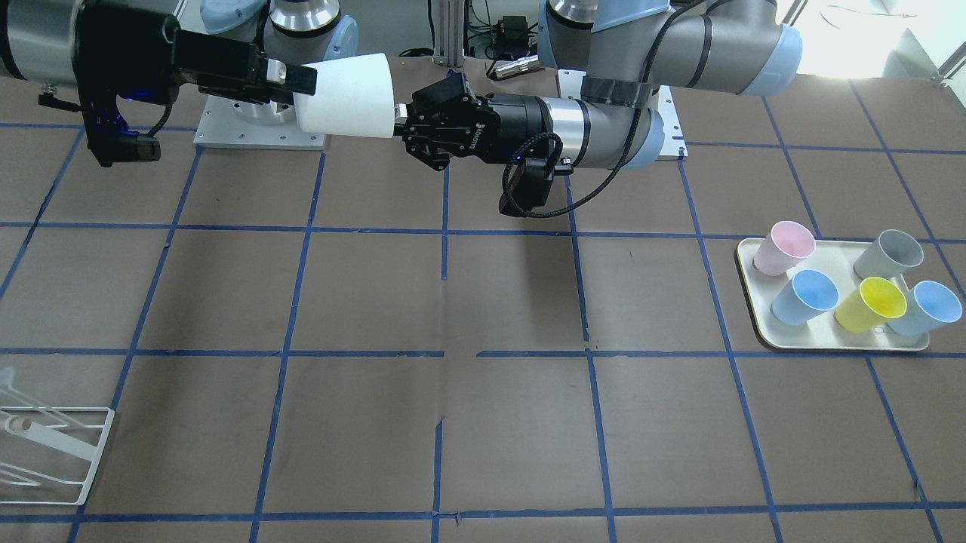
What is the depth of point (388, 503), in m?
0.738
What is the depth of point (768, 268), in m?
0.939
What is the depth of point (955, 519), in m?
0.764
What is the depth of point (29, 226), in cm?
93.3
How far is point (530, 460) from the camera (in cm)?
77.3
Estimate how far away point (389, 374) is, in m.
0.830
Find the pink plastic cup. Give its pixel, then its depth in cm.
(787, 243), 93.8 cm
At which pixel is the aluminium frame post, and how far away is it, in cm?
(449, 15), 109.2 cm
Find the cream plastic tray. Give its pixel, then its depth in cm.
(823, 303), 86.9 cm
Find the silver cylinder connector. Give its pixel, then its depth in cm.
(524, 64), 118.5 cm
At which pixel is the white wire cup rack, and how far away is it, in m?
(50, 455), 0.744 m
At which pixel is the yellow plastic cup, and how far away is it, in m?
(875, 301), 0.884 m
